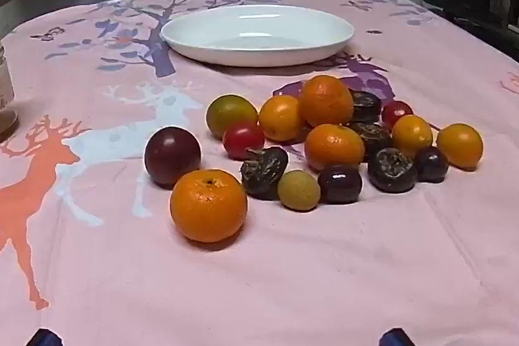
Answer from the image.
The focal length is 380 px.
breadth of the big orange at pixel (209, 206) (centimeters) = 4.4
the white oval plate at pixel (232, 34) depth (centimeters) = 51.6
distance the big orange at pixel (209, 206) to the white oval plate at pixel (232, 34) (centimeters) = 41.0
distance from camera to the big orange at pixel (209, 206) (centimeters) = 21.2
